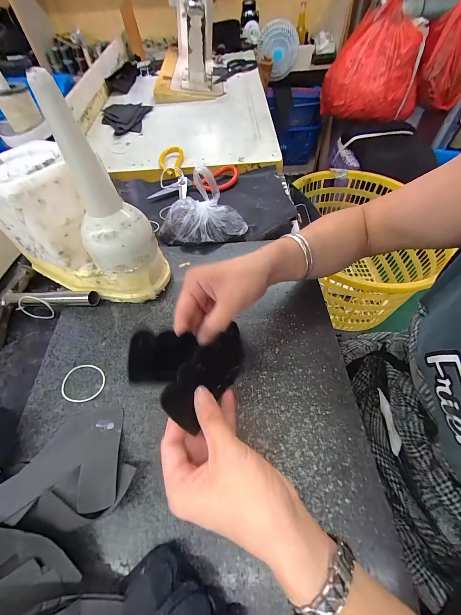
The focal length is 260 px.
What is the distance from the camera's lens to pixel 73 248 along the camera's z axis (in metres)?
0.361

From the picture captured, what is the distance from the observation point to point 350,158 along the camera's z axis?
115.1cm

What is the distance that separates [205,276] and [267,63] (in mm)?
1409

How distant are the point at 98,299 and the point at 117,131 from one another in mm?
632

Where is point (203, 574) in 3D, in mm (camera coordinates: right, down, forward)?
(-24, 236, 226)

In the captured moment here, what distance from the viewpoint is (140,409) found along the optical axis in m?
0.307

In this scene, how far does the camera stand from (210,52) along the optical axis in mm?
1161

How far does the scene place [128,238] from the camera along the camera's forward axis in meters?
0.318

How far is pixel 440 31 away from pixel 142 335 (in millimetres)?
1714

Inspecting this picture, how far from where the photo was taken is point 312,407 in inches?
11.85

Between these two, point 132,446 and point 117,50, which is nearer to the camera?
point 132,446

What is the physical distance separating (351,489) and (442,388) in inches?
5.31

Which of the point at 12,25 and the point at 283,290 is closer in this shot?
the point at 283,290

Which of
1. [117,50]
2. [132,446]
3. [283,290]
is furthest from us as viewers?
[117,50]

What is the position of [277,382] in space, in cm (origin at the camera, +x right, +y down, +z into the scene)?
(5.8, 9.4, 31.9)

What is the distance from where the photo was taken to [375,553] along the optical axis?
9.00 inches

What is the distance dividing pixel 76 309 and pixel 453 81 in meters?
1.765

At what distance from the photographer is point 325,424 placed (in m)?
0.290

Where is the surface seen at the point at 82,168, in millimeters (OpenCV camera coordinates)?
(-158, -149, 274)

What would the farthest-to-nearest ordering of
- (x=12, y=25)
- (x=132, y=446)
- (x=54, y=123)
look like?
1. (x=12, y=25)
2. (x=132, y=446)
3. (x=54, y=123)

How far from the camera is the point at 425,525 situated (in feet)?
1.009

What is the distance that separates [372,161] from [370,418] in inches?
46.68
